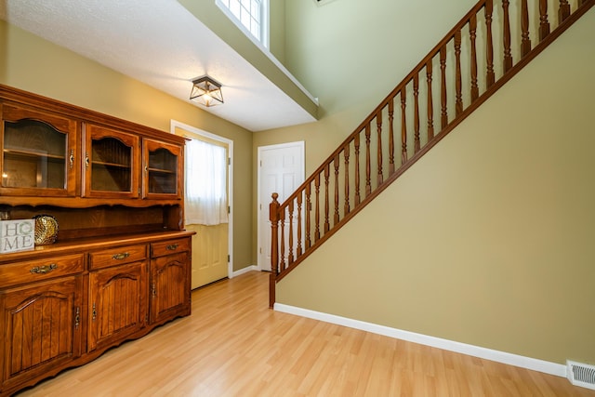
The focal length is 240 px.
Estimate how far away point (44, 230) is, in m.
1.79
